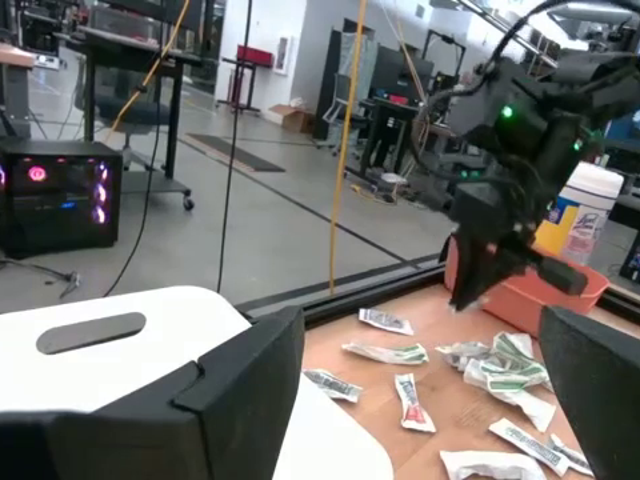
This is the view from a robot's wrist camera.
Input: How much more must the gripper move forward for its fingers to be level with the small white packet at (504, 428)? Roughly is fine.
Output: 18 cm.
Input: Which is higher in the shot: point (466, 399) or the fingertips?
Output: The fingertips.
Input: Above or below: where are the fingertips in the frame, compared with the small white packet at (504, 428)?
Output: Above.
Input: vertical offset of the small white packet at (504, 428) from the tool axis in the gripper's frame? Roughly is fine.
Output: Down by 20 cm.
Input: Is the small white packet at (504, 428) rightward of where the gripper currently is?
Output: Yes.
